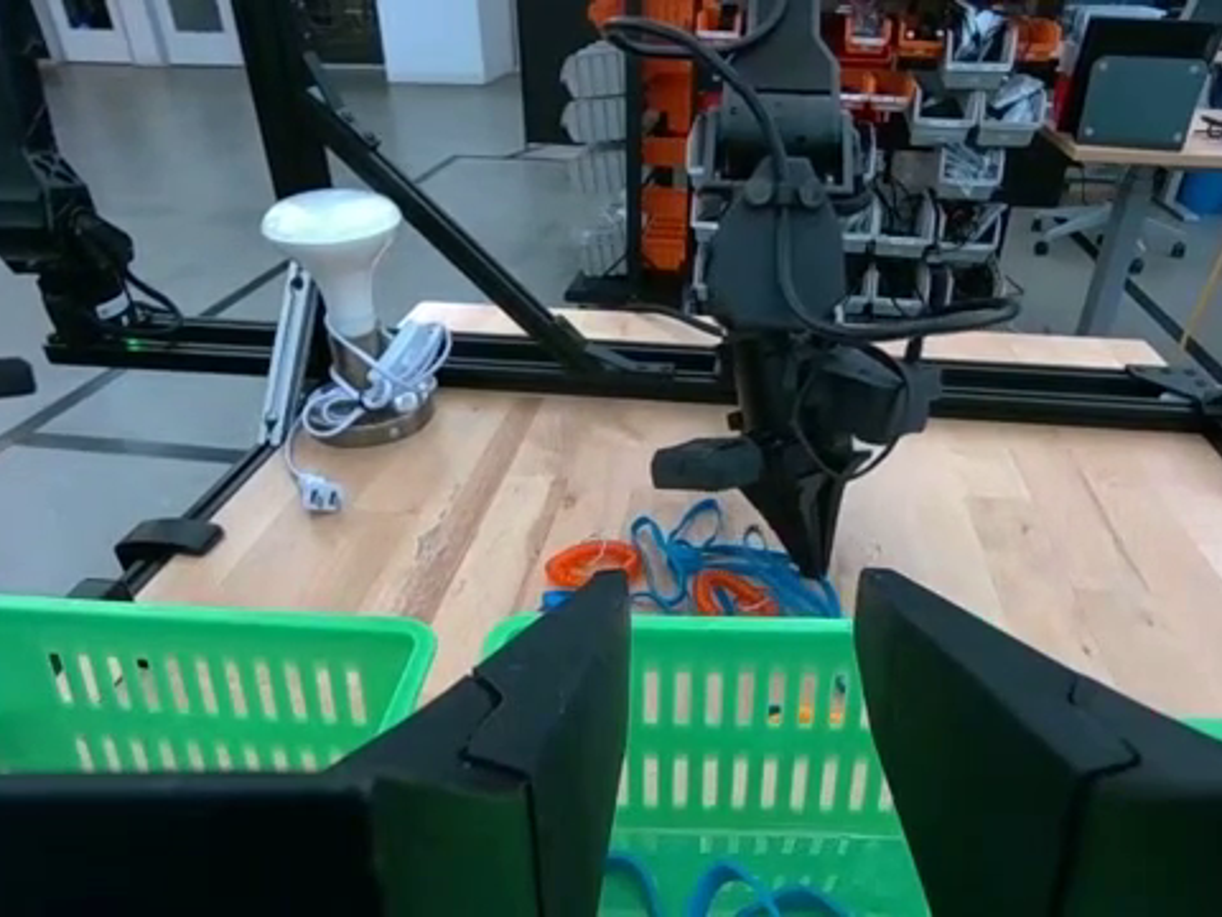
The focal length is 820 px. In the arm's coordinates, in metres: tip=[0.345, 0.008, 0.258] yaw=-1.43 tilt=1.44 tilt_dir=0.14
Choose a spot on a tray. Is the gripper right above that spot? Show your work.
Tray: at (151, 668)
Spot straight below the gripper: below the image
Offset right in the image ~ -0.127 m
Offset up in the image ~ 0.053 m
Image right, in the arm's axes = (cos(yaw), sin(yaw)) = (cos(-1.43), sin(-1.43)) = (0.140, -0.990)
Image up, in the arm's axes = (-sin(yaw), cos(yaw)) = (0.990, 0.140)
Move = offset right * image right + offset up * image up = -0.127 * (0.140, -0.990) + 0.053 * (0.990, 0.140) = (0.035, 0.133) m
New position = tip + move = (0.345, 0.008) + (0.035, 0.133) = (0.380, 0.141) m
Distance to move = sqrt(0.035**2 + 0.133**2) = 0.138 m
Lined up (within 0.02 m)? 0.138 >= 0.02, so no
